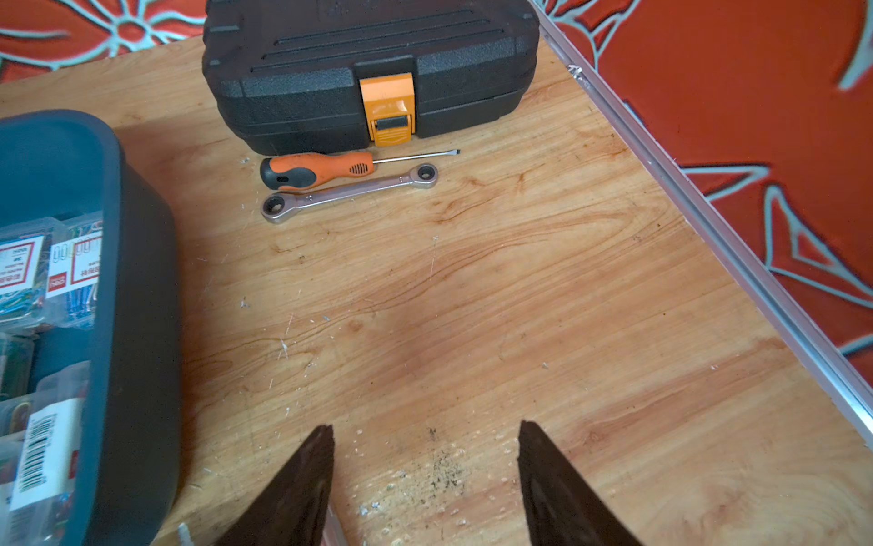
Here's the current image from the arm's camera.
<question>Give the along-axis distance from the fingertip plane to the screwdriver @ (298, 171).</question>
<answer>Roughly 17.1cm ahead of the tips.</answer>
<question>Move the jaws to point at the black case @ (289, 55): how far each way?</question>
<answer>9.7cm to the left and 11.5cm up, then it's aligned.</answer>
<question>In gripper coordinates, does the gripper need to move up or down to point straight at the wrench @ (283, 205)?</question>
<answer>To aim directly at the wrench @ (283, 205), the end effector must shift, in its own frame, up.</answer>
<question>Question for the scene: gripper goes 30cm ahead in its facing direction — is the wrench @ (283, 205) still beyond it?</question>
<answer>no</answer>
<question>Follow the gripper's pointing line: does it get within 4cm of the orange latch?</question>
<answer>no</answer>
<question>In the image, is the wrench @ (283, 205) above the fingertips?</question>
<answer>Yes.</answer>
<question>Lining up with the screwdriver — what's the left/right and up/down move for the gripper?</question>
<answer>Approximately 9.9cm to the left and 4.5cm up.</answer>
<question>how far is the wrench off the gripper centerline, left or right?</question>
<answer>About 11.2cm to the left, I think.</answer>
